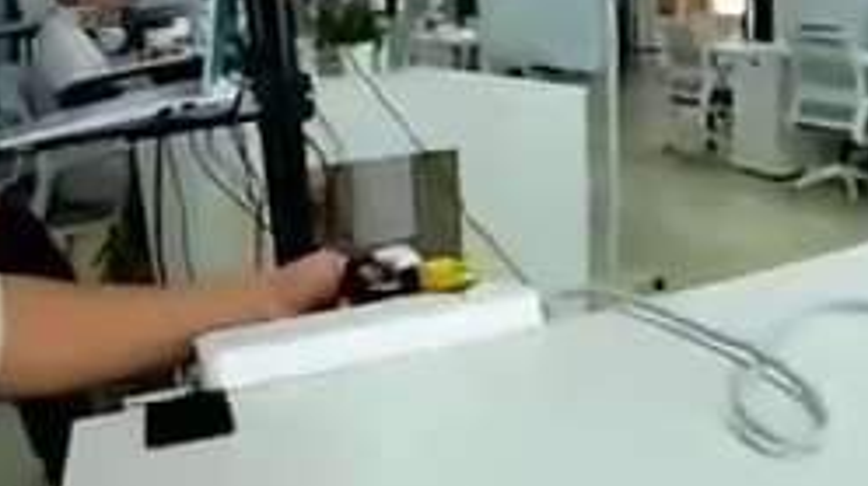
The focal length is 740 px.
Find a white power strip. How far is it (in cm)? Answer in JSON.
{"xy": [267, 354], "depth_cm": 42.2}
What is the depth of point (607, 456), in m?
0.33
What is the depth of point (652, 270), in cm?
265.5
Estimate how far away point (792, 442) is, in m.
0.33
